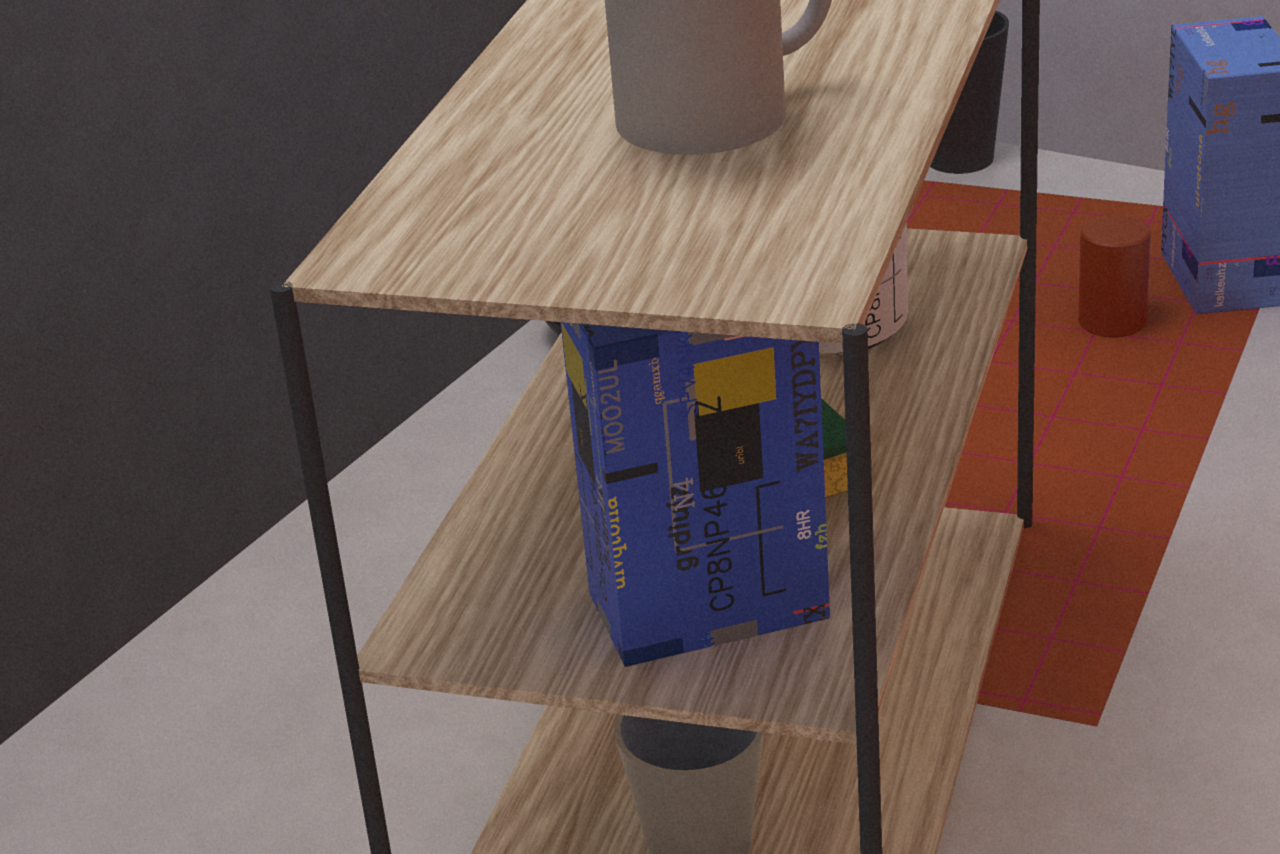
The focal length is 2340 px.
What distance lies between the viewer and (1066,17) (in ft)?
6.60

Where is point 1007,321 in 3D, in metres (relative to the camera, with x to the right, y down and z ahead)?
(0.256, -0.074, 1.634)

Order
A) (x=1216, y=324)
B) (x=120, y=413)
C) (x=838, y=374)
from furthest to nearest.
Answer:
(x=120, y=413), (x=1216, y=324), (x=838, y=374)

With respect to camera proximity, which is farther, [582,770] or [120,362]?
[120,362]

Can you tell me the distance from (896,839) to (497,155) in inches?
16.26

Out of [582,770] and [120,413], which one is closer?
[582,770]

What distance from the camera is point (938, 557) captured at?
4.549 feet

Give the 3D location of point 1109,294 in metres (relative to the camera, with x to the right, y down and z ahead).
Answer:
(0.318, -0.090, 1.586)

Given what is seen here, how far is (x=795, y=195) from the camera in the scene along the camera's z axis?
37.65 inches

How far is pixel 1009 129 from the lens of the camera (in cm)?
209.7

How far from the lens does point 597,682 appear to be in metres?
1.00

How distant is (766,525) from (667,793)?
0.20m

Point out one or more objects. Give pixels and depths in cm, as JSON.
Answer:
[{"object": "cup", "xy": [691, 796], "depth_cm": 112.5}, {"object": "box", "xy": [698, 484], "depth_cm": 97.0}]

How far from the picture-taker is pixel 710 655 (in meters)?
1.01

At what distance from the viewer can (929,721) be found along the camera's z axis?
1.26 metres

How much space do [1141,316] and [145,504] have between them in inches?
29.29

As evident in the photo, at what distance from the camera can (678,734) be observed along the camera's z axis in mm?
1187

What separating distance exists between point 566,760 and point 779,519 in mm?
313
